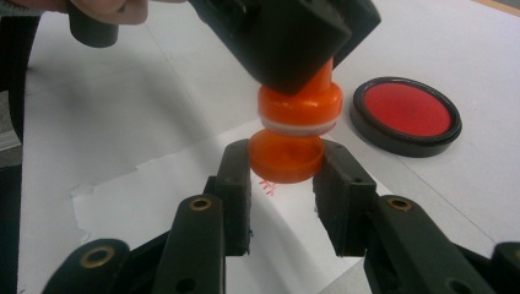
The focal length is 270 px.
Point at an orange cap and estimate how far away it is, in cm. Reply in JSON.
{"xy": [286, 157], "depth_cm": 8.2}
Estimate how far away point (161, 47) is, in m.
0.24
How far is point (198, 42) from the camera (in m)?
0.25
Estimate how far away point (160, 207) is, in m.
0.14
